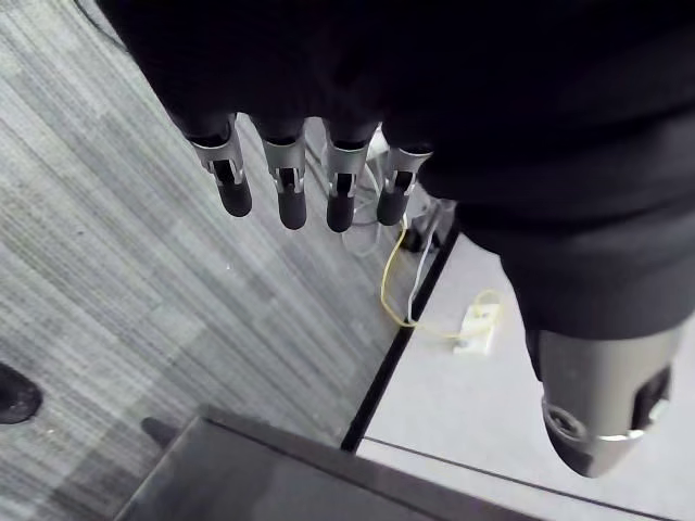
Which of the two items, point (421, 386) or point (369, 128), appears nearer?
point (369, 128)

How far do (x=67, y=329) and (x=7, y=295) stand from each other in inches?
3.46

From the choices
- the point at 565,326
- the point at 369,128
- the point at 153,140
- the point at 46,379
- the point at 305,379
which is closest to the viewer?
the point at 565,326

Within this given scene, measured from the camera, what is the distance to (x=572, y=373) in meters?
0.07

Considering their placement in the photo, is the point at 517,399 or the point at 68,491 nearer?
the point at 68,491

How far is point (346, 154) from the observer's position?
12.5 cm

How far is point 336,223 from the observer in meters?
0.17

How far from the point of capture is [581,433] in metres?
0.08

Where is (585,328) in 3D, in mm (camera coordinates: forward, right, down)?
(60, 43, 11)

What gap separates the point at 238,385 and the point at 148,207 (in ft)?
1.25

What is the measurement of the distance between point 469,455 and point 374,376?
0.32m

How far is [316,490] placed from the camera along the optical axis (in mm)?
224

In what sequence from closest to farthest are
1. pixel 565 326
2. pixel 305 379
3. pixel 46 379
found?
pixel 565 326 → pixel 46 379 → pixel 305 379

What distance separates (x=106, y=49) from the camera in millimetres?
565

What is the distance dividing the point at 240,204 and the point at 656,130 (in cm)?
14.9

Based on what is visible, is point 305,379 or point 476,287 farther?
point 476,287

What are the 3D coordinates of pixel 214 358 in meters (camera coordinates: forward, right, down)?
(0.641, -0.275, 0.172)

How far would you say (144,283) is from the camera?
577mm

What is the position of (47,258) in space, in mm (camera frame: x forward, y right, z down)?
(496, -468, -18)

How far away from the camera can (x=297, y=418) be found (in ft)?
2.45

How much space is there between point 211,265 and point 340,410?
1.553ft

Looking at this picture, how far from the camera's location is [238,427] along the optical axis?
0.35 meters

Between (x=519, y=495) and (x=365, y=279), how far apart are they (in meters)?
0.57
